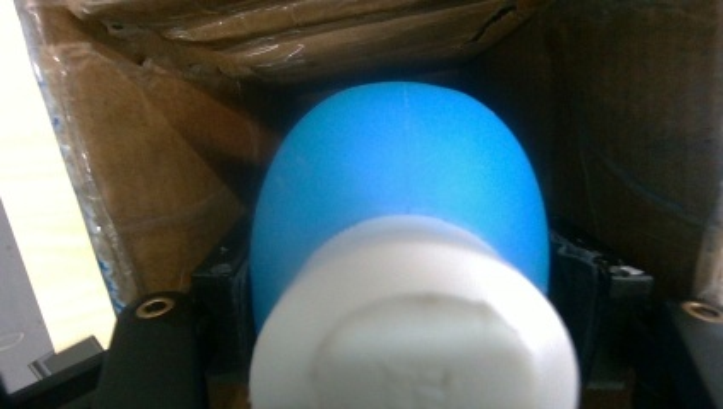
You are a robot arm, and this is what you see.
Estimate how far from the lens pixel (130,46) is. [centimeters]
7.2

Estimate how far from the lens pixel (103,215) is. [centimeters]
6.1

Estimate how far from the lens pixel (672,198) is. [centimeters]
6.7

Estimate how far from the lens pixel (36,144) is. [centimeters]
24.3

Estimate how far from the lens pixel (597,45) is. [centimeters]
8.0

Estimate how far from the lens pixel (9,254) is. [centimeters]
26.0

